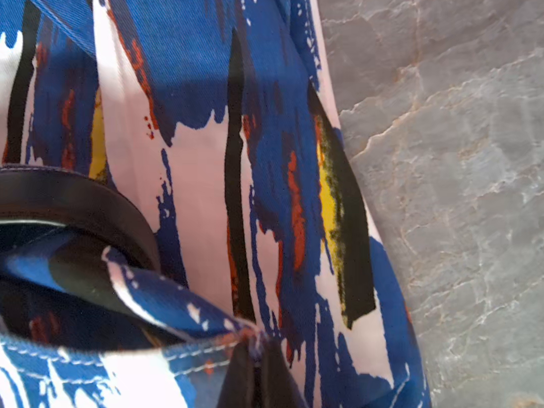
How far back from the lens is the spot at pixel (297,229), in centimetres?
~19.4 centimetres.
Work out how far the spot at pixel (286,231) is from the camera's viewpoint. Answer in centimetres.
~19.4 centimetres.
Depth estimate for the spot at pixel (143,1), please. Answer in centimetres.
~15.8 centimetres.
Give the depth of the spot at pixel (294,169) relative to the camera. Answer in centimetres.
~18.9 centimetres.
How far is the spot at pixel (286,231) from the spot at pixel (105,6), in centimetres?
~14.4 centimetres.
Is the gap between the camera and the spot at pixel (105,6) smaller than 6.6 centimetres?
No.
